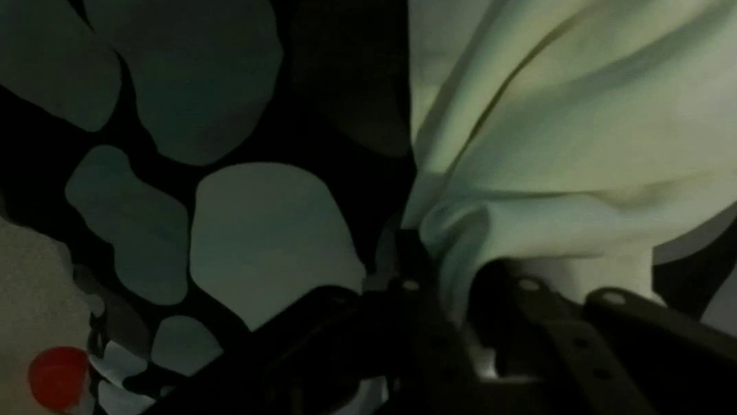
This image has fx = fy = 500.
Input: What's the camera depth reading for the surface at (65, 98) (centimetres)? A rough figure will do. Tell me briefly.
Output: It's roughly 21 centimetres from the lens.
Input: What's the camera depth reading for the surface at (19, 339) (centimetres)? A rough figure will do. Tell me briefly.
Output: It's roughly 92 centimetres from the lens.
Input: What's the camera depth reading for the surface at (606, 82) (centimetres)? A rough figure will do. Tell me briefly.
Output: It's roughly 13 centimetres from the lens.
